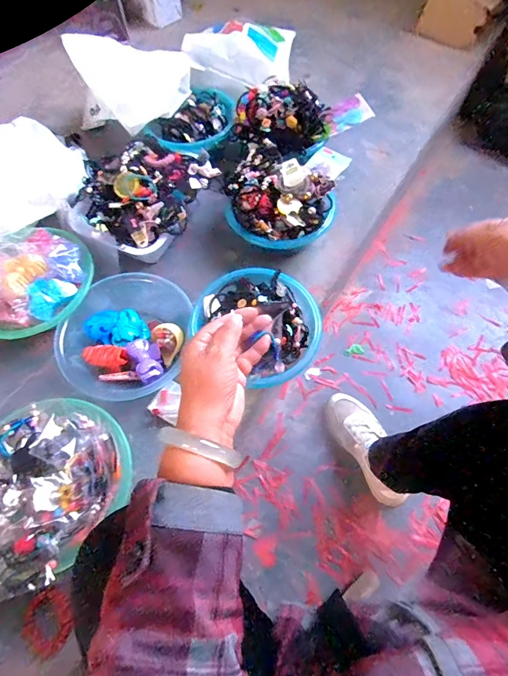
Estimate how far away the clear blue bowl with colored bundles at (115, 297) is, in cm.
65.3
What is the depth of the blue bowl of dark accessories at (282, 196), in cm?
73.2
